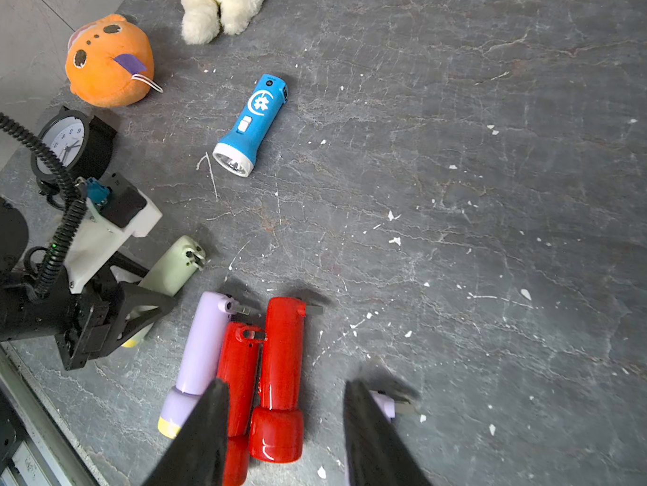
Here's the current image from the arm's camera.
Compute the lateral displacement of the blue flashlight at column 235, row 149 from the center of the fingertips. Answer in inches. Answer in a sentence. The side-to-side move that centers the gripper on the blue flashlight is 2.4 inches left.
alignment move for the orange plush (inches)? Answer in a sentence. Lining up the fingers on the orange plush means moving them 9.0 inches left and 2.4 inches up.
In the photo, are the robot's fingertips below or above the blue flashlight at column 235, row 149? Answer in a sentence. The robot's fingertips appear below the blue flashlight at column 235, row 149 in the photo.
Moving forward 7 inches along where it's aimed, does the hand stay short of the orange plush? yep
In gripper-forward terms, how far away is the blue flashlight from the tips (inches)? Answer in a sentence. In the gripper's forward direction, the gap from the tips to the blue flashlight measures 10.7 inches.
